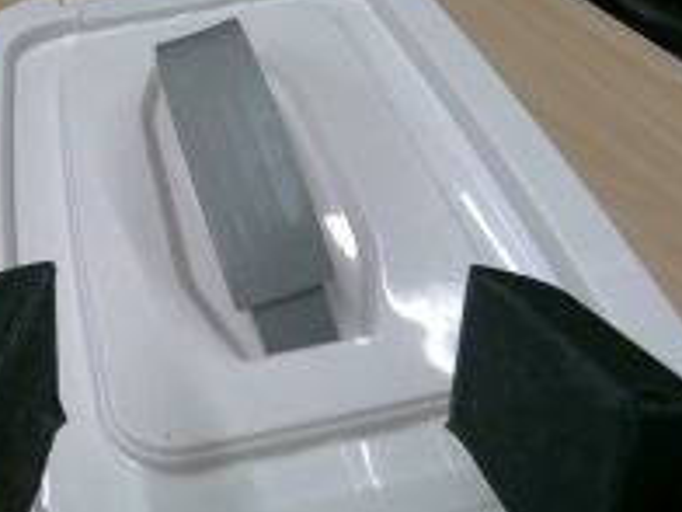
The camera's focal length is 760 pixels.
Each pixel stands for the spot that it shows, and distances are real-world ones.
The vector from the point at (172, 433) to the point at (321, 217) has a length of 0.073 m.
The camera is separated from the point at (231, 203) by 0.176 m.
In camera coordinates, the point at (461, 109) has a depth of 0.238 m.
